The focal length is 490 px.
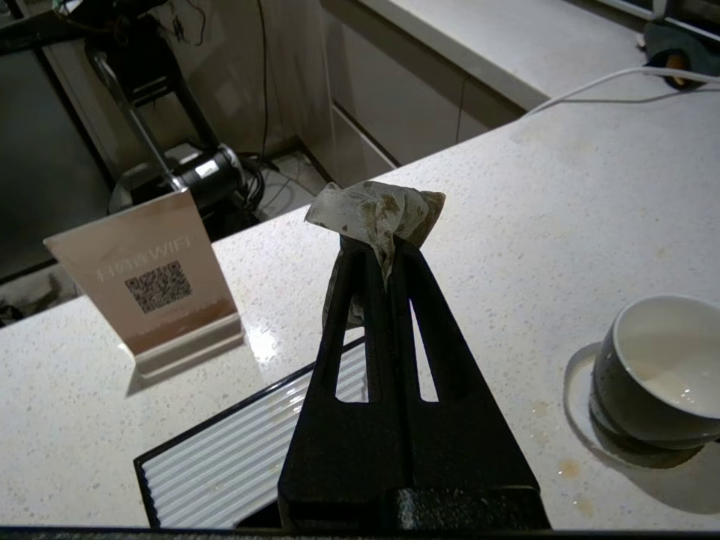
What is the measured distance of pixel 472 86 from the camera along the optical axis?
836 millimetres

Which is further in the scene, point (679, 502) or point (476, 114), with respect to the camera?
point (476, 114)

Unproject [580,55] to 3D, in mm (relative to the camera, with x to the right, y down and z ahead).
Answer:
(326, -320, 740)

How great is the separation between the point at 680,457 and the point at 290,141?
1.712 metres

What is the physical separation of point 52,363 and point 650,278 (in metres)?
0.560

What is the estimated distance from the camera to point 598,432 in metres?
0.376

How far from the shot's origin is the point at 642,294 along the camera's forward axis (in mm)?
457

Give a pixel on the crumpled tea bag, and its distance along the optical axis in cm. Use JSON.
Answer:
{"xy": [376, 214], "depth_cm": 11.8}

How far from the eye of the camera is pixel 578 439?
14.76 inches

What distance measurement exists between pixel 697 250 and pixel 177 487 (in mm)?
508

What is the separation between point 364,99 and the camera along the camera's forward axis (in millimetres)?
1243

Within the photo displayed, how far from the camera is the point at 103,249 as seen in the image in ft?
1.119

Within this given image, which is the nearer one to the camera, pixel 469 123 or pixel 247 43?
pixel 469 123

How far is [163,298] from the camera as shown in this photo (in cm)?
39.9

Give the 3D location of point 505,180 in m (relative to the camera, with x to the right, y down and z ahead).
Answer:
(0.164, -0.102, 0.565)

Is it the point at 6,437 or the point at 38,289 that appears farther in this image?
the point at 38,289

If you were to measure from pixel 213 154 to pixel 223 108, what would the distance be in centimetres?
46.2

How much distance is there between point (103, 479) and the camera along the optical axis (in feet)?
1.184
